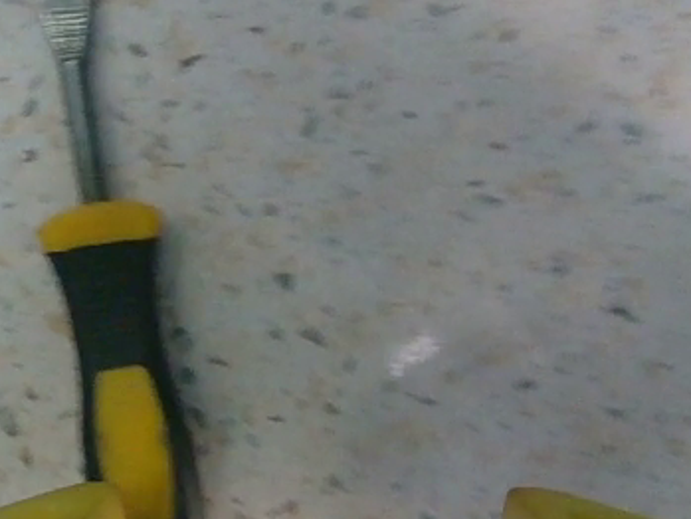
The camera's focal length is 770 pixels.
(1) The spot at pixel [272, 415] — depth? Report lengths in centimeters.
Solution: 12.1 cm
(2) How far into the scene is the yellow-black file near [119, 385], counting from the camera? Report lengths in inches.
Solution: 4.0 in
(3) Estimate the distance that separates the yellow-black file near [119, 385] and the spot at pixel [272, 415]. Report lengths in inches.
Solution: 1.1 in
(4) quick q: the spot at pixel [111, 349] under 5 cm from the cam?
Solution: no
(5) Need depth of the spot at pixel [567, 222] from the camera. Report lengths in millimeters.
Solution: 130 mm
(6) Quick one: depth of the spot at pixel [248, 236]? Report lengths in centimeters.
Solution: 11.6 cm
